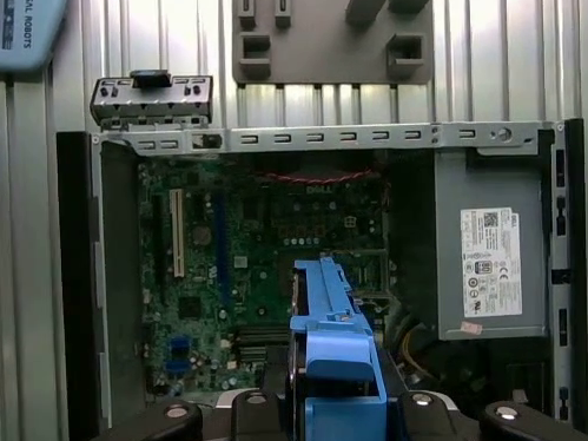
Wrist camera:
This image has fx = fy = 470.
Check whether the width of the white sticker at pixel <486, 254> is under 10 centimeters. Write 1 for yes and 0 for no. 1
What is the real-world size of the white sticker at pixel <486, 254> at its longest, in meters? Estimated 0.078 meters.
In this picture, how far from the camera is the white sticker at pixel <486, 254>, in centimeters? Looks like 33.2 centimeters.
